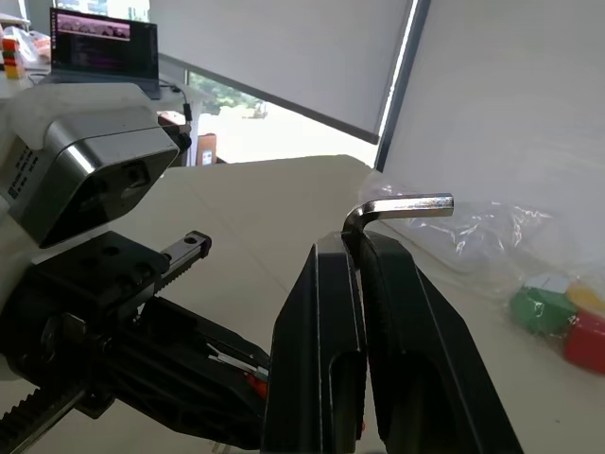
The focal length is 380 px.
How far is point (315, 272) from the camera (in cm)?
7.3
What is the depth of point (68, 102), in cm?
10.0
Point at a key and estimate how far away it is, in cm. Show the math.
Pixel: (397, 209)
Edges: (346, 218), (453, 200)
Span in pixels = sqrt((453 - 346)^2 + (218 - 200)^2) = 109 px
True span: about 2.6 cm
Depth = focal length * true span / span in pixels = 380 * 2.6 / 109 = 9.1 cm
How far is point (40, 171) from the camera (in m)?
0.10
